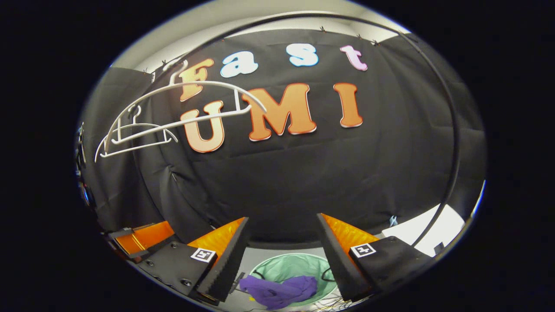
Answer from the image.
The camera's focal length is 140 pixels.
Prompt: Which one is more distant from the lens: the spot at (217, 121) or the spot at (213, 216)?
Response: the spot at (213, 216)

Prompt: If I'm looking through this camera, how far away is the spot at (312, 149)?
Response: ~77.8 centimetres

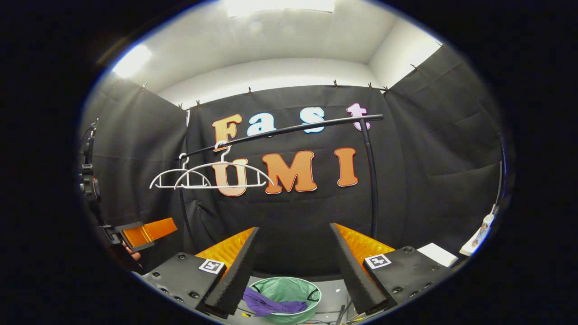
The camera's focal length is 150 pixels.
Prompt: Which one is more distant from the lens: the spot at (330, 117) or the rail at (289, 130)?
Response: the spot at (330, 117)

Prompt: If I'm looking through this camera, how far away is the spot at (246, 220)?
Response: ~101.3 centimetres

